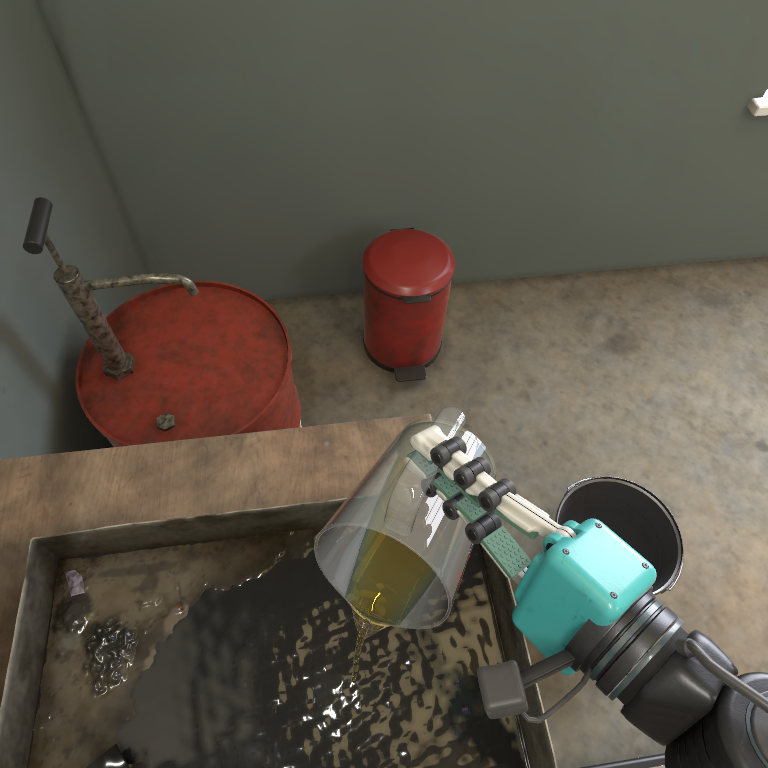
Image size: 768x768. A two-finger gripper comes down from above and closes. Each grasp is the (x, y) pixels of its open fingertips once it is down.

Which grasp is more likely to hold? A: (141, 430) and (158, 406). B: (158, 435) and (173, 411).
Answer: B

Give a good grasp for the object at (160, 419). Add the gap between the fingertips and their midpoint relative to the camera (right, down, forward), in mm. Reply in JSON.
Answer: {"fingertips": [[151, 431], [181, 416]], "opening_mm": 55, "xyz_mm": [-380, 69, 1078]}

